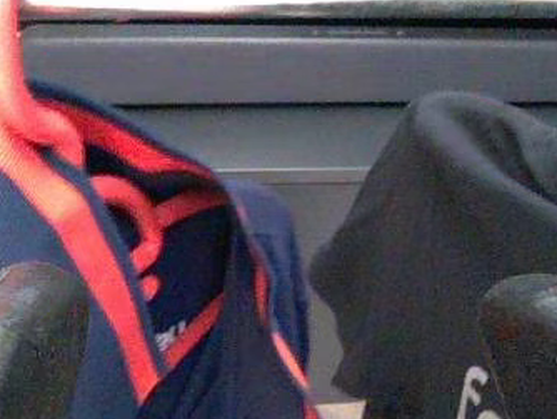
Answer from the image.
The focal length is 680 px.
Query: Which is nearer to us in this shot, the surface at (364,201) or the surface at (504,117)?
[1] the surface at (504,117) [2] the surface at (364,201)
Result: [1]
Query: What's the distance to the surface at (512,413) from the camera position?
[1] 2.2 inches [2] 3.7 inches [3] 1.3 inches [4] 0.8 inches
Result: [2]
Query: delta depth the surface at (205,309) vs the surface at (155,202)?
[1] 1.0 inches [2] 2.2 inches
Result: [2]
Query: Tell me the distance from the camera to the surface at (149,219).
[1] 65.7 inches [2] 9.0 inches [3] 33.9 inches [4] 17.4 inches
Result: [2]
